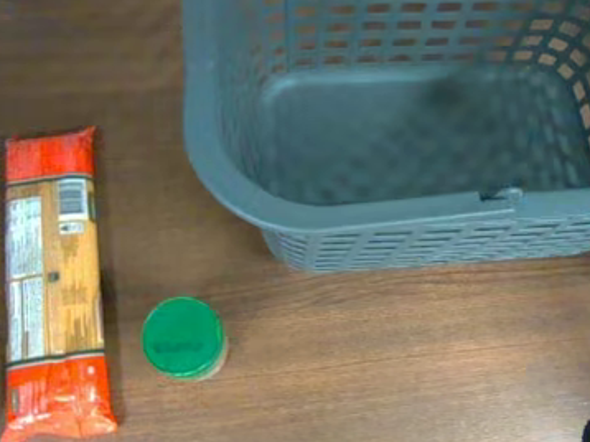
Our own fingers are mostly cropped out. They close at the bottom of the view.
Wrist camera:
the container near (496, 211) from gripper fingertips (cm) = 21.5
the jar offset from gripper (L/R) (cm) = left by 10.9
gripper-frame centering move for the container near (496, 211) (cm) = right by 9.6, down by 3.9
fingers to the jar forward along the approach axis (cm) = 28.9
